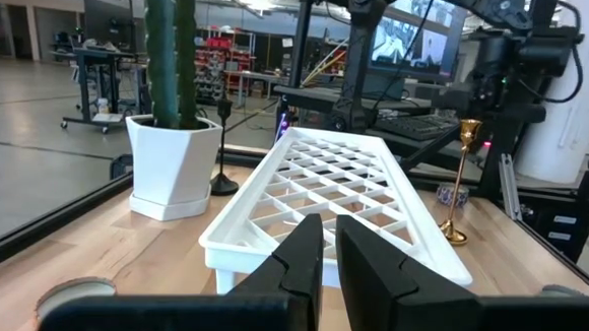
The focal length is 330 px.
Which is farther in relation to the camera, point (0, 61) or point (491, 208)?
point (0, 61)

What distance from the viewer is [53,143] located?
9.816 ft

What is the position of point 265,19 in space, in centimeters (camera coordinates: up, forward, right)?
(195.8, 445.0, -38.8)

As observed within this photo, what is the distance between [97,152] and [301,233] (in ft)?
10.739

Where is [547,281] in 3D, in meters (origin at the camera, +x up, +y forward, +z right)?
(-0.160, 0.439, 0.349)

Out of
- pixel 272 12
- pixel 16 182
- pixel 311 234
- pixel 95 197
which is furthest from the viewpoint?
pixel 272 12

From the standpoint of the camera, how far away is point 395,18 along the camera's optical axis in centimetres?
106.3

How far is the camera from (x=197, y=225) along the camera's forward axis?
0.481 m

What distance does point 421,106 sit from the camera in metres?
1.247

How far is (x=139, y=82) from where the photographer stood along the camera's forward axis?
3.584 meters

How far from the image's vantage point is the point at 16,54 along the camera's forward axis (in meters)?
4.685

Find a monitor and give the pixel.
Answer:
(413,41)

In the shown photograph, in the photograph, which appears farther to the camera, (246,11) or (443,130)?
(246,11)

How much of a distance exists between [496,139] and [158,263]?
697 millimetres

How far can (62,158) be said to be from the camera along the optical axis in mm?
2710

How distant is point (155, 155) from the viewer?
18.43 inches

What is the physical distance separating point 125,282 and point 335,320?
22.6cm

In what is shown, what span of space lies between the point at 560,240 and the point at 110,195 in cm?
95.2
